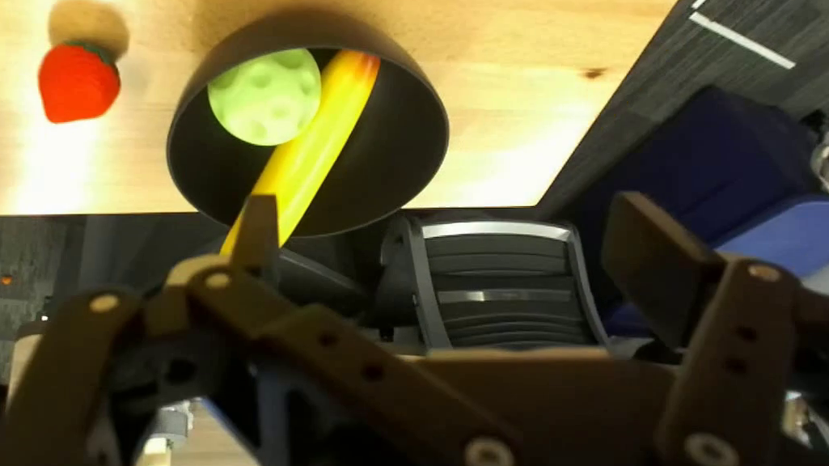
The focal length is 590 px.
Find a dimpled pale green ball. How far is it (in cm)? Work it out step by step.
Location: (264, 95)
Edge pixels: (218, 119), (320, 82)
Apparent span = √((320 − 218)² + (119 − 82)²) = 109 px
True span ≈ 5.9 cm
Distance = focal length × true span / apparent span = 590 × 5.9 / 109 = 31.9 cm
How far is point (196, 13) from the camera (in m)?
0.329
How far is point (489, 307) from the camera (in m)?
1.317
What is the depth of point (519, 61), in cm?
38.6
